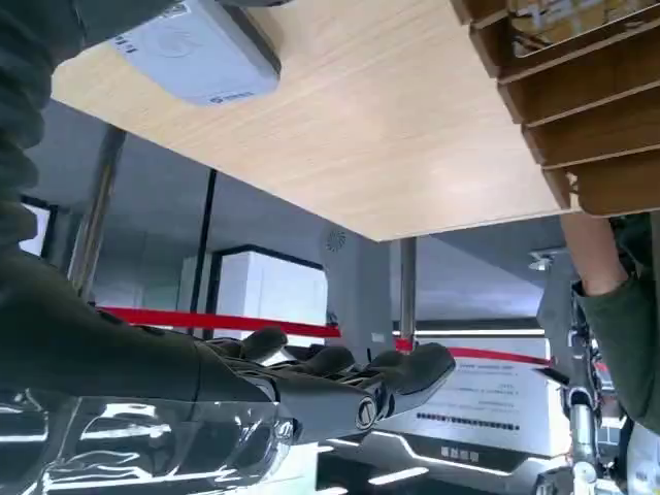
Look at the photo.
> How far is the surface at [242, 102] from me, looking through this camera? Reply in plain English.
1.3 feet or so.
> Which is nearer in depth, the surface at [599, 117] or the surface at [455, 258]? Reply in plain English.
Pretty sure it's the surface at [599, 117].
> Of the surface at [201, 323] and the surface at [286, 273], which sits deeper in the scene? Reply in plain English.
I'd go with the surface at [286, 273].
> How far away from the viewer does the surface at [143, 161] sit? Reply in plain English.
Estimated at 7.8 feet.
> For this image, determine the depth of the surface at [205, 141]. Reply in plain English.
It's roughly 1.5 feet from the lens.
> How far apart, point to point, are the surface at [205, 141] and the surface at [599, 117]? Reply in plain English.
roughly 1.2 feet
